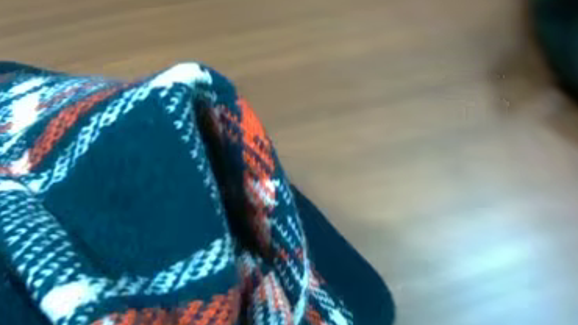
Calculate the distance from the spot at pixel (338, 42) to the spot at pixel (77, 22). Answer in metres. 0.219
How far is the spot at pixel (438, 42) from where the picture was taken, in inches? 18.6
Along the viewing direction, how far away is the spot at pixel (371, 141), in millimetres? 419
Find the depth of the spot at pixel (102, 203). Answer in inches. 3.3
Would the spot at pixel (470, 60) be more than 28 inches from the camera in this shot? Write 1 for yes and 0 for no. 0
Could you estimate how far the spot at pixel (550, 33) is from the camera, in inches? 18.8
